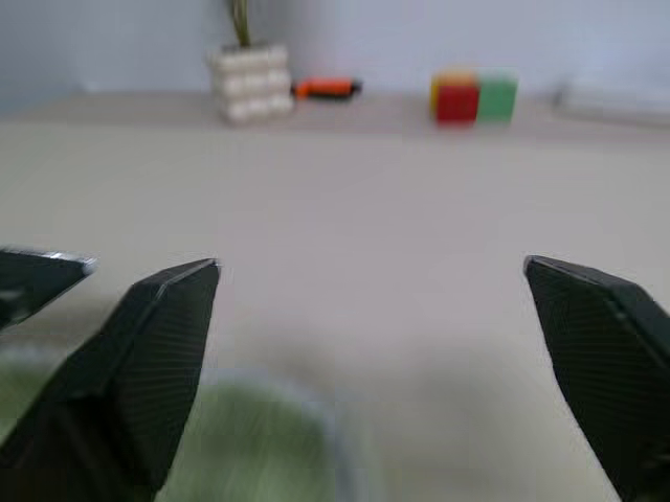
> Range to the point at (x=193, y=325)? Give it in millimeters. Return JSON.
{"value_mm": 82}
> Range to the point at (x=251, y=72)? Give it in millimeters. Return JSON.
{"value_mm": 481}
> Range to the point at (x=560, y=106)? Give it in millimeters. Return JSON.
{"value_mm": 461}
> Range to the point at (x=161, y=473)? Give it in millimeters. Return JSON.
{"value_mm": 66}
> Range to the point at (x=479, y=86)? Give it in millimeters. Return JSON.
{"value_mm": 427}
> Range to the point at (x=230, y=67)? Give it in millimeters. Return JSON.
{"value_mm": 469}
